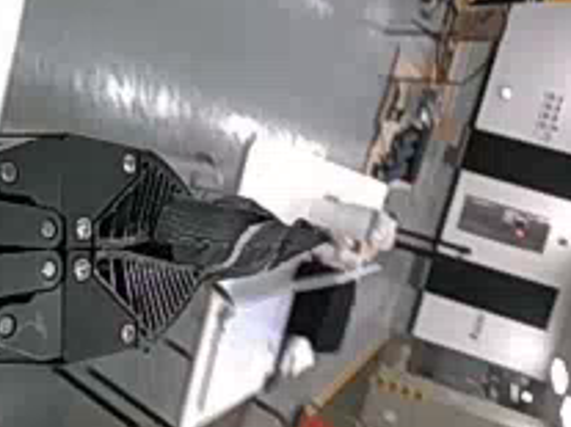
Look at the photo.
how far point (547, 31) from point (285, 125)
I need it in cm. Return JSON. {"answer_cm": 620.7}
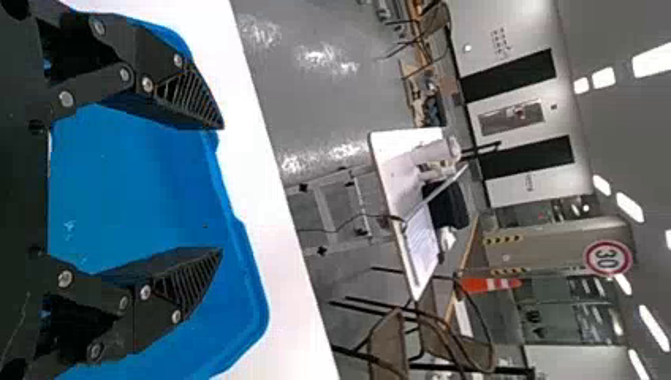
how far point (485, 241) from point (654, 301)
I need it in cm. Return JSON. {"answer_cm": 272.7}
